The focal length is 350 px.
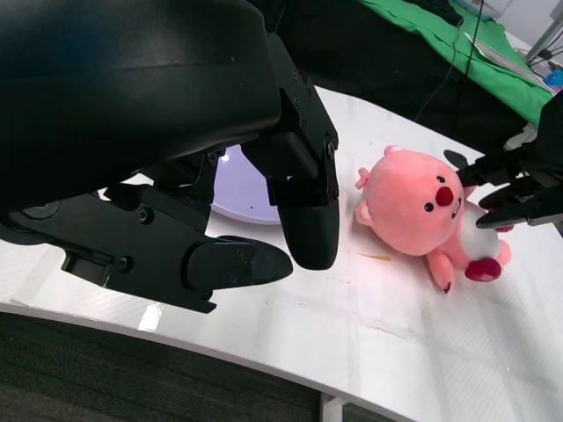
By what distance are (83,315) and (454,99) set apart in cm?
106.7

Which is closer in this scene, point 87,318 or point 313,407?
point 87,318

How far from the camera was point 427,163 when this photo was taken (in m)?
0.367

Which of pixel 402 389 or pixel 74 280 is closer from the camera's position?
pixel 74 280

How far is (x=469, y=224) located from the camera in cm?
39.7

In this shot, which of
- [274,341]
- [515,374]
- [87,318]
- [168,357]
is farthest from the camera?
[168,357]

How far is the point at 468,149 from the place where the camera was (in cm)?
75.5

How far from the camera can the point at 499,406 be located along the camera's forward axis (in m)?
0.341

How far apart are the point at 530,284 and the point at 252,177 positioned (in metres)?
0.431

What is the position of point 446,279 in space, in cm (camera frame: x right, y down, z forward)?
(18.9, 8.1, 41.0)

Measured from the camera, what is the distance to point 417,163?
366 millimetres

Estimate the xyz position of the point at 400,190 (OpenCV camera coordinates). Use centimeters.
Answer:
(11.9, -2.2, 36.3)

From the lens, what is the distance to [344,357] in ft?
1.032

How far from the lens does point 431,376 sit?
0.334 metres

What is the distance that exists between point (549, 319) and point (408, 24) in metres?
0.826

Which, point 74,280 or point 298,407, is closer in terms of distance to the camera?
point 74,280

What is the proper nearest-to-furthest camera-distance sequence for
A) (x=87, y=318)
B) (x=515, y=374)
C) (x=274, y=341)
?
(x=87, y=318)
(x=274, y=341)
(x=515, y=374)

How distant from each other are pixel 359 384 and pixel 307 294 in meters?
0.092

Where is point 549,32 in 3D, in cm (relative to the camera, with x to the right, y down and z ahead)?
(104.7, -71.4, 137.6)

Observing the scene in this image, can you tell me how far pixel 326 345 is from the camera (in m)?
0.316

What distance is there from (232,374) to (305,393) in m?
0.233

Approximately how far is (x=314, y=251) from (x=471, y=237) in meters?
0.310

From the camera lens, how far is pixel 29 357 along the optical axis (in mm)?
876
